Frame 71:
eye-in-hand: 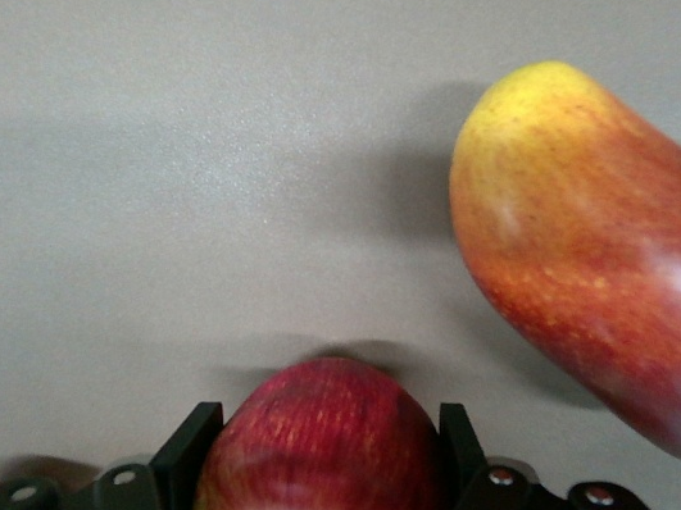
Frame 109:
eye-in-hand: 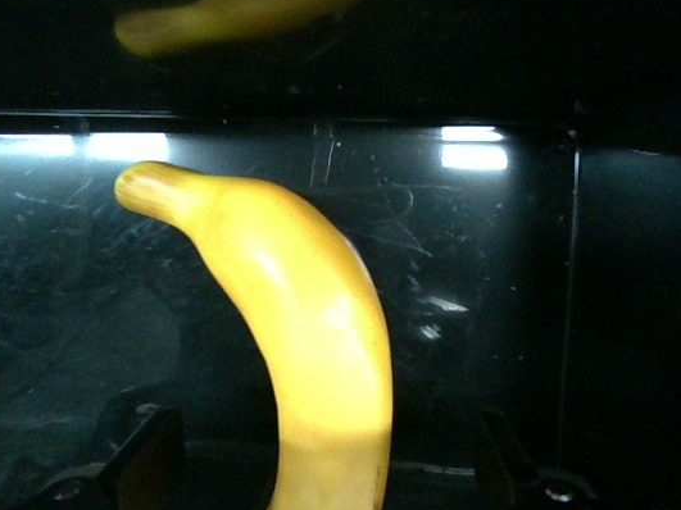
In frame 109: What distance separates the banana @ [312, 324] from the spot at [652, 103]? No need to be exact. About 113 mm.
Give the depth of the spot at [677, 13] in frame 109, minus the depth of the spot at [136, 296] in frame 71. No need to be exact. -91 mm.
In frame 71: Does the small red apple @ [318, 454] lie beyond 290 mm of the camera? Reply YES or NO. NO.
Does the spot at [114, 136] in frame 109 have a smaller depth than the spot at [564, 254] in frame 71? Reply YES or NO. NO.
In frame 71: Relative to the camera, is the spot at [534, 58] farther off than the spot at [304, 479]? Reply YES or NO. YES.
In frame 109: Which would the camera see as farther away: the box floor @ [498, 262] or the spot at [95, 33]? The box floor @ [498, 262].
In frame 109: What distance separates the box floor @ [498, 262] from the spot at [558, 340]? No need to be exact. About 36 mm.
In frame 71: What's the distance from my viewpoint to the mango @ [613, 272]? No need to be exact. About 107 mm.
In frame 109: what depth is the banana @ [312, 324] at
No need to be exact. About 136 mm.
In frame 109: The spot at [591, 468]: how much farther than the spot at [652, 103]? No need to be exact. About 27 mm.
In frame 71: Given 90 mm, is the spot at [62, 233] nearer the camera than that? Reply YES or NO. NO.
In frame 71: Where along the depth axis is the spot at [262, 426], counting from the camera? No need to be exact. About 125 mm.
